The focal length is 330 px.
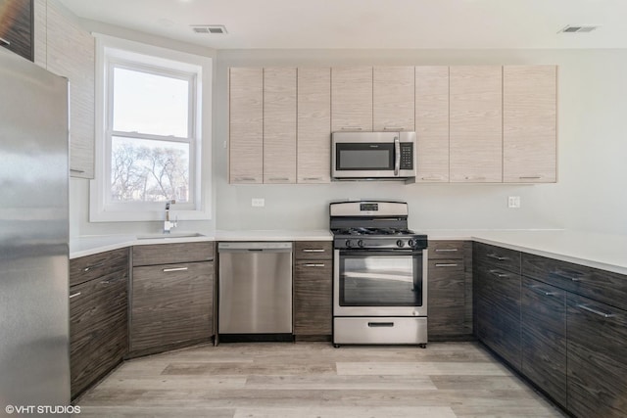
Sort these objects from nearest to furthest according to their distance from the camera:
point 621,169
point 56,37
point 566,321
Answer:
point 566,321 → point 56,37 → point 621,169

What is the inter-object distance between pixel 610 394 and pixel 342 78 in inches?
107

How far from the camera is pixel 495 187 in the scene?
132 inches

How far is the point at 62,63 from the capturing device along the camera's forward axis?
85.4 inches

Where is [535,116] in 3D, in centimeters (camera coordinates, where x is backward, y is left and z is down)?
(-297, -197, -83)

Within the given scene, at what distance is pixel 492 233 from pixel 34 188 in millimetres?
3131

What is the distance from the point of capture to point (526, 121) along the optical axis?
2.98 meters

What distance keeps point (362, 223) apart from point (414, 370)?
136cm

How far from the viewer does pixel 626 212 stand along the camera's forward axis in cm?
330

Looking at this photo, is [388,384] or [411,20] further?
[411,20]

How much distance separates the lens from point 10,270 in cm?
110

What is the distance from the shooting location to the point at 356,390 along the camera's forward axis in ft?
6.86

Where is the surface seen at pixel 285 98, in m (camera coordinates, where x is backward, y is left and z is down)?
(-2.99, 0.25, -0.99)

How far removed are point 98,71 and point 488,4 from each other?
3.17 m

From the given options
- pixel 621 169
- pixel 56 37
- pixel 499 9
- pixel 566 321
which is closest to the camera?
pixel 566 321

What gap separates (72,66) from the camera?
226 centimetres

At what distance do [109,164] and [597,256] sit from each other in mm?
3482

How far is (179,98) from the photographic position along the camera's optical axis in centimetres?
322

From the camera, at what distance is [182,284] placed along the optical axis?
8.62 ft

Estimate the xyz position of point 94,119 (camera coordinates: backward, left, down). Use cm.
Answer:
(-257, 168, -69)

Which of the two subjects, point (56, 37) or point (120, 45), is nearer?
point (56, 37)

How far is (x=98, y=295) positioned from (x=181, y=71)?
216 cm
